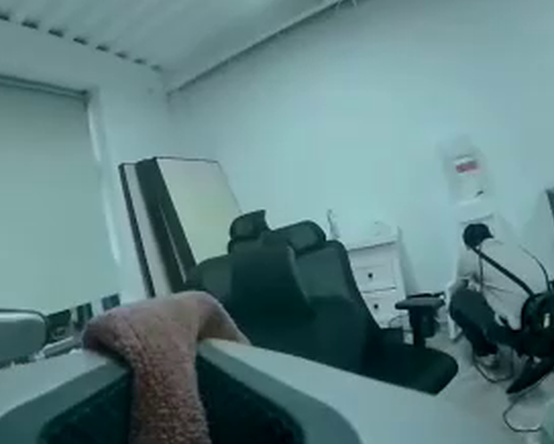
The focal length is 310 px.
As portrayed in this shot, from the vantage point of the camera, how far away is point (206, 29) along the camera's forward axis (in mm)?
2563

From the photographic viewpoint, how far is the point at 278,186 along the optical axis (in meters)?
2.95

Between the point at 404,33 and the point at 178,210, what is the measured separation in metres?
2.38

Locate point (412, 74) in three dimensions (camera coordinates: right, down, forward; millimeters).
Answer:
(1148, -1147, 2364)

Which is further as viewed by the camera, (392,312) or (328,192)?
(328,192)

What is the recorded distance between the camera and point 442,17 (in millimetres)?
2189

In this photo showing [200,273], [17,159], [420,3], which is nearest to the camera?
[200,273]

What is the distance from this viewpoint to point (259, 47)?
9.238 feet

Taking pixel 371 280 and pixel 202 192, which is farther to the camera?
pixel 202 192

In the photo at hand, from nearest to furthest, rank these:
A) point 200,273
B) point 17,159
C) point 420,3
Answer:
1. point 200,273
2. point 17,159
3. point 420,3

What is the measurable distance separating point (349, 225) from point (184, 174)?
1504 millimetres

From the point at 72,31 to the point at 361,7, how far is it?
2.53 metres

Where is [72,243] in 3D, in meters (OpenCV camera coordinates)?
(-1.575, 0.204, 2.059)

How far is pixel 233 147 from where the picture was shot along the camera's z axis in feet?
10.12

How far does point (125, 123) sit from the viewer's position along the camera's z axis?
255.4 cm

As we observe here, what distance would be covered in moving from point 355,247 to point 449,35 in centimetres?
183.5

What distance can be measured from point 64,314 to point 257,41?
3.05 m

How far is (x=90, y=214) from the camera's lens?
226.0 cm

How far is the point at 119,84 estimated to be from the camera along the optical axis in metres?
2.55

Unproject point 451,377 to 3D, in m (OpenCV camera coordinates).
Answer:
(0.633, 0.546, 1.045)

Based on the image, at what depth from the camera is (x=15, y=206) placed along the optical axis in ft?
5.46

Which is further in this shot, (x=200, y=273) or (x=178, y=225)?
(x=178, y=225)

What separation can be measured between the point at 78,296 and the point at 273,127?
7.506 feet
